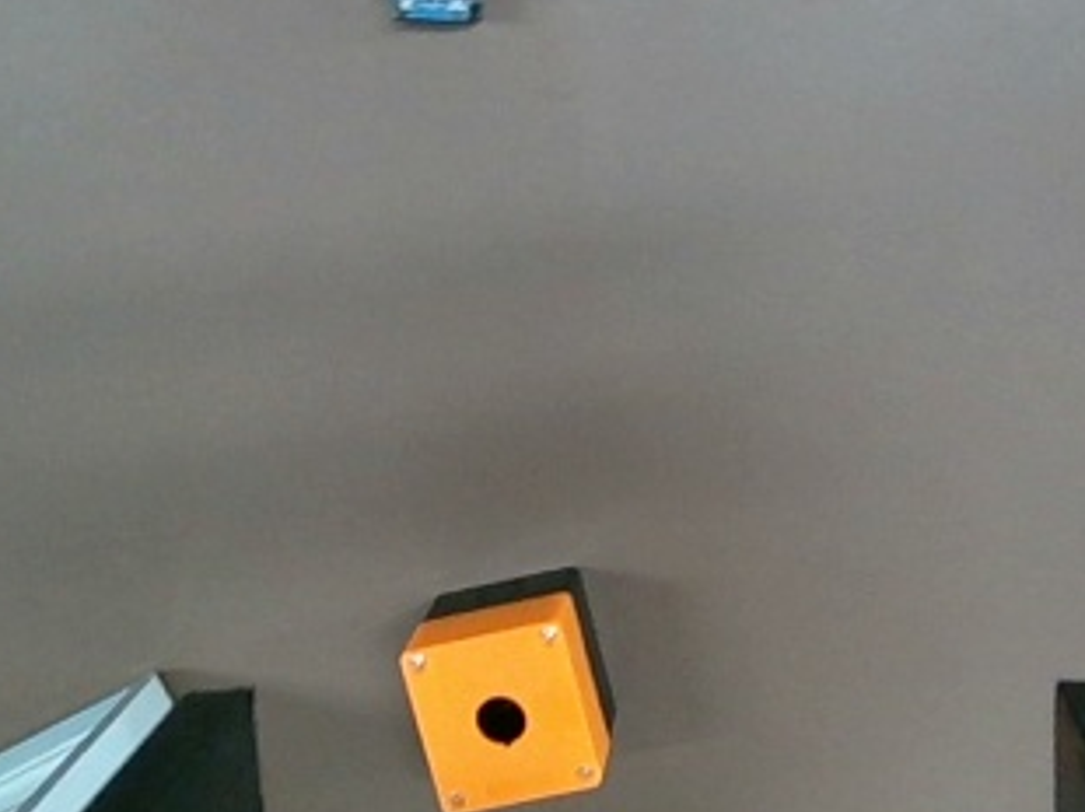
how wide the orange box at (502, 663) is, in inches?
Approx. 3.3in
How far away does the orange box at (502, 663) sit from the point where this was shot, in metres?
Approx. 0.585m
